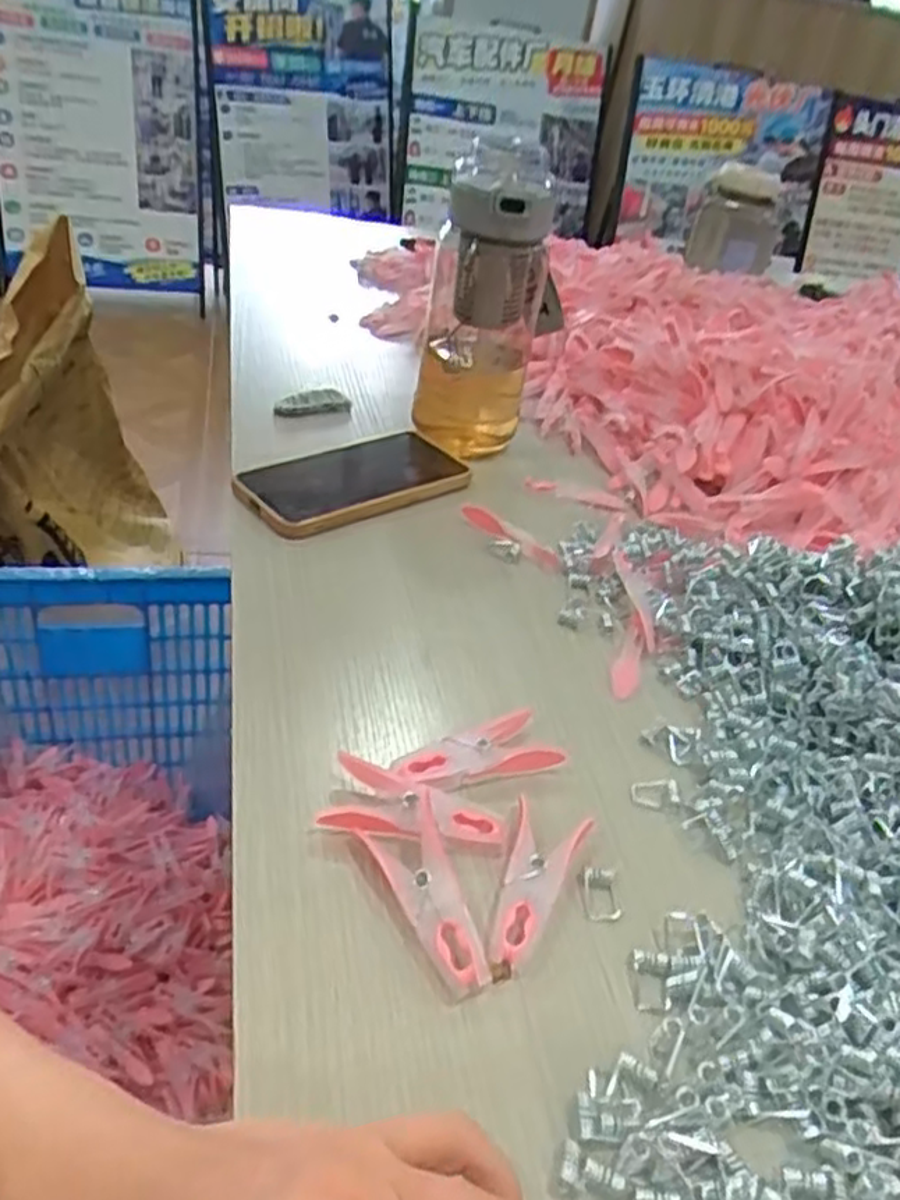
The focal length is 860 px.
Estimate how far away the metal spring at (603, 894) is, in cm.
35.6
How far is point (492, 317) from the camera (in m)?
0.58
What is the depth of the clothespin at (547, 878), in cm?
34.8
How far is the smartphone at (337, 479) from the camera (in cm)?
58.9
